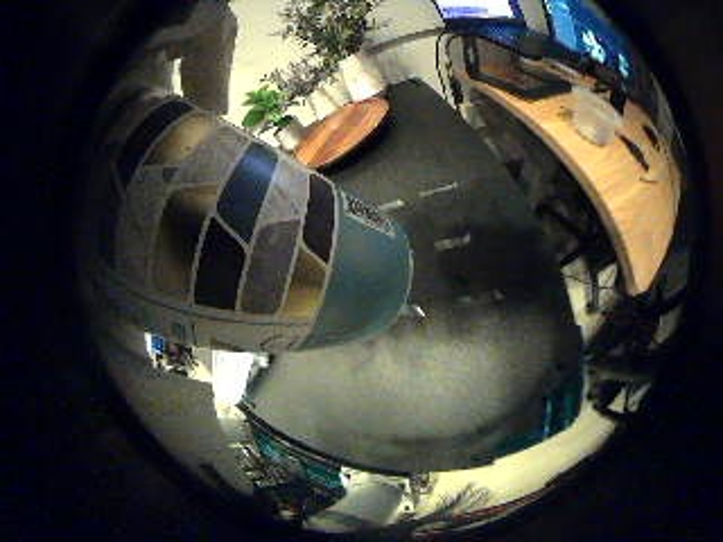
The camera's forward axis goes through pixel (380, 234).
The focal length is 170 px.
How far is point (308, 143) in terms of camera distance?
0.39 meters

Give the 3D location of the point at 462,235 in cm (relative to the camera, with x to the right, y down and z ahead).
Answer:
(9.0, 0.9, 18.6)

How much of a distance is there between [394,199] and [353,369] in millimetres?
229

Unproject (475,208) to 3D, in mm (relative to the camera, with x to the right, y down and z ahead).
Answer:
(113, -24, 193)

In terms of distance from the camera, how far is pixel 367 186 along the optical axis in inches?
11.23

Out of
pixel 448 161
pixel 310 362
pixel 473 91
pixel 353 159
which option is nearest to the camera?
pixel 310 362

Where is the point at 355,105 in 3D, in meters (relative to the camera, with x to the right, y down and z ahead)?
(-0.074, -0.333, 0.394)

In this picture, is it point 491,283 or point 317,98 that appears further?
point 317,98

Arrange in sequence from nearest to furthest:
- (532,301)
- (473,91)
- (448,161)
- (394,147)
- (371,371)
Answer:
(532,301), (371,371), (448,161), (394,147), (473,91)

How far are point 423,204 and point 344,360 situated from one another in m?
0.22

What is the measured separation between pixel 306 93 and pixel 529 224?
1.904 feet

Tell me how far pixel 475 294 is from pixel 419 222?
0.358 feet

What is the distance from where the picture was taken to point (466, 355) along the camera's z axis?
12.9cm

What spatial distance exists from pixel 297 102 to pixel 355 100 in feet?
0.56

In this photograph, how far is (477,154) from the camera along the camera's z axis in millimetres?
227

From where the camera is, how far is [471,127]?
0.848 feet

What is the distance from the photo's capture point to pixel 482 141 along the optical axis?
0.23 meters

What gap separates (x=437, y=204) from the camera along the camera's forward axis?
0.714 ft

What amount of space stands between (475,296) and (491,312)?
2.3 centimetres

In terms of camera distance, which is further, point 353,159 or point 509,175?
point 353,159

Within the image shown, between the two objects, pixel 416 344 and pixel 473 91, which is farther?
pixel 473 91

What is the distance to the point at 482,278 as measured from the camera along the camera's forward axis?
156mm

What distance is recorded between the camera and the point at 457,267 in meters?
0.17
